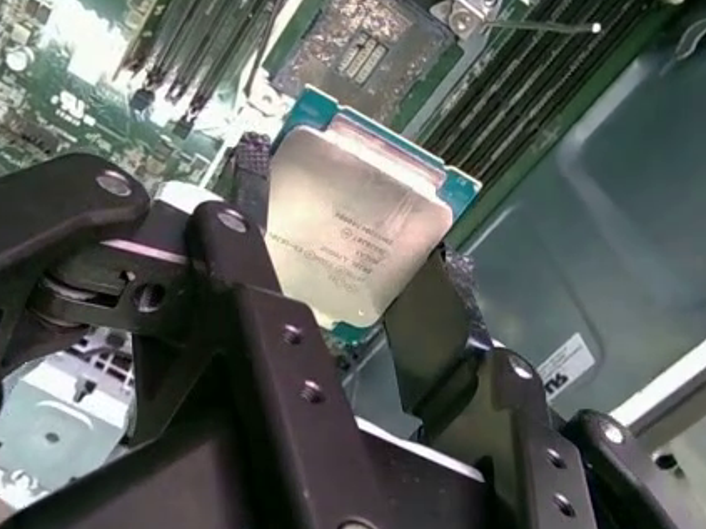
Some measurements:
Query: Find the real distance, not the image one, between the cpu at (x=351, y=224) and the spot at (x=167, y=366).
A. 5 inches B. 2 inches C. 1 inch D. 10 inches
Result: B. 2 inches
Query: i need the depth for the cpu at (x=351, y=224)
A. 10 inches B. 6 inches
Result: B. 6 inches
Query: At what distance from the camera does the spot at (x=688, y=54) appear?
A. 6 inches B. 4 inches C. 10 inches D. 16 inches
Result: C. 10 inches
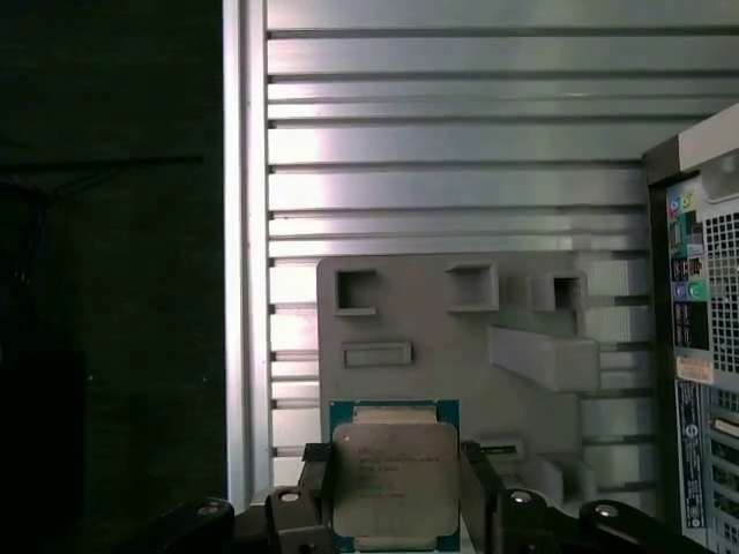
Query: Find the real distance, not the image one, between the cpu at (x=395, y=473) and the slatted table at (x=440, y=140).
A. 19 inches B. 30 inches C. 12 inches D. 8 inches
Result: C. 12 inches
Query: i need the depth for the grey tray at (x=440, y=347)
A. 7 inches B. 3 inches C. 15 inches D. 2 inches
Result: C. 15 inches
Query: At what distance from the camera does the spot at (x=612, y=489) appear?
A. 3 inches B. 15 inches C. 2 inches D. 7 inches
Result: B. 15 inches
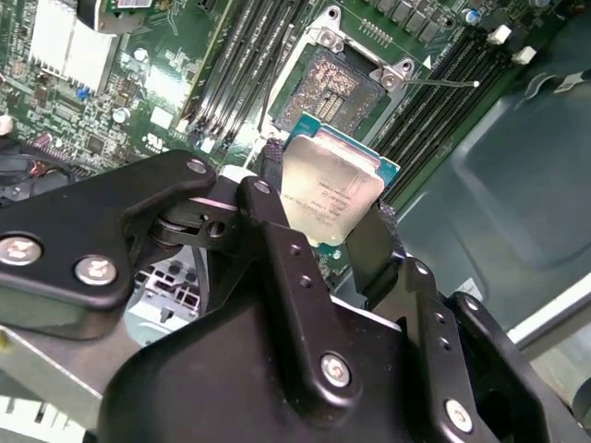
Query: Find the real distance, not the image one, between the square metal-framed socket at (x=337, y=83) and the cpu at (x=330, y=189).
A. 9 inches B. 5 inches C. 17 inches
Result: B. 5 inches
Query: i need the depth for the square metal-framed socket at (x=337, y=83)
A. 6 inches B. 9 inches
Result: B. 9 inches
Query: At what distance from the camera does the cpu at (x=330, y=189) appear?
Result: 6 inches.
